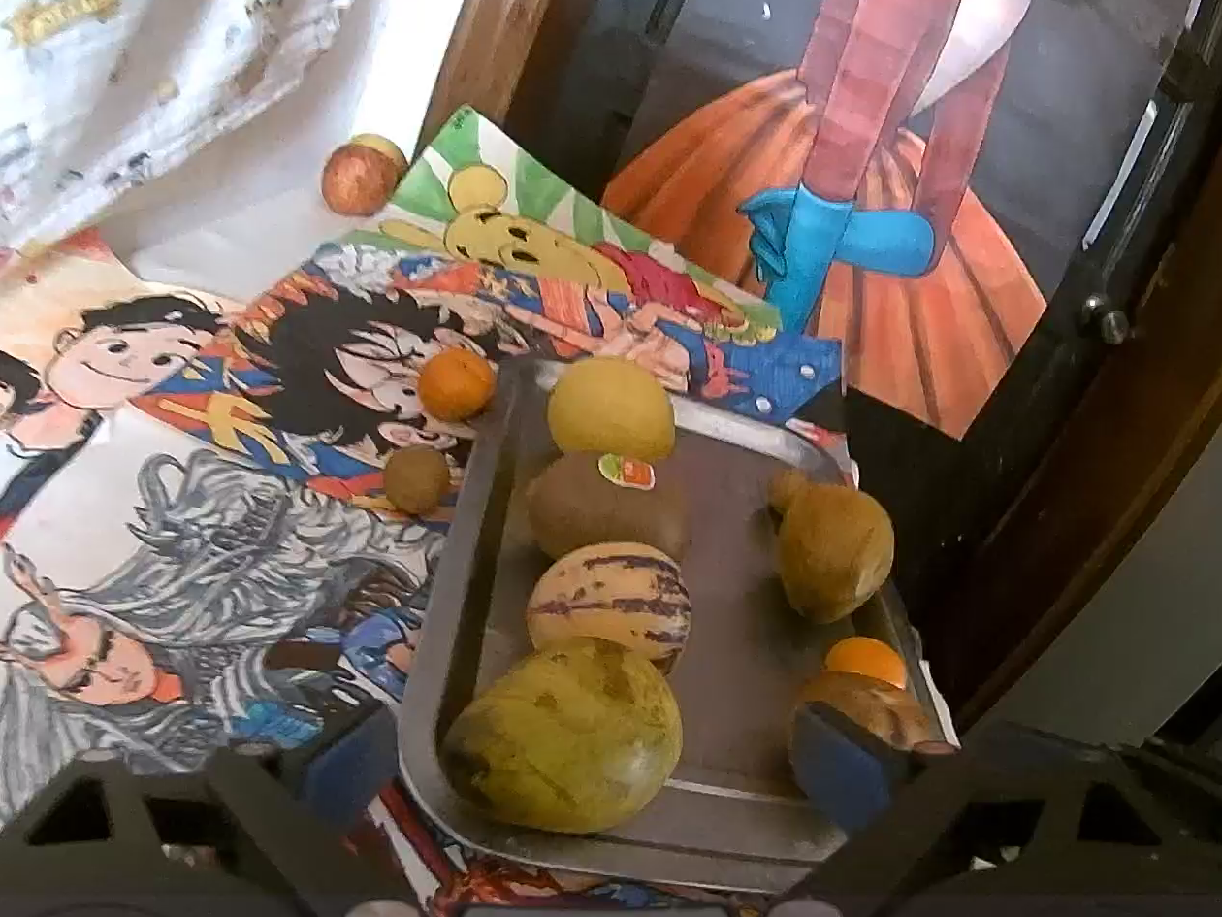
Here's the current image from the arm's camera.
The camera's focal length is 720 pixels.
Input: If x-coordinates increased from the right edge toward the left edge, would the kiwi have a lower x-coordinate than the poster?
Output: no
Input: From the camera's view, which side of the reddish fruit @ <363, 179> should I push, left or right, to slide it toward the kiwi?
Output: left
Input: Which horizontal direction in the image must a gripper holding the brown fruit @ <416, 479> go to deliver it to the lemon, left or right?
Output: right
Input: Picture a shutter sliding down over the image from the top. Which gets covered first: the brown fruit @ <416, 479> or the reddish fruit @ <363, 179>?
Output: the reddish fruit
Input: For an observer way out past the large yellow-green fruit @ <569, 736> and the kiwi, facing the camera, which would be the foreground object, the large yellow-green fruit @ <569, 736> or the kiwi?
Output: the kiwi
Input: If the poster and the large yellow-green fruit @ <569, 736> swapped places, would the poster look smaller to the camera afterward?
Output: no
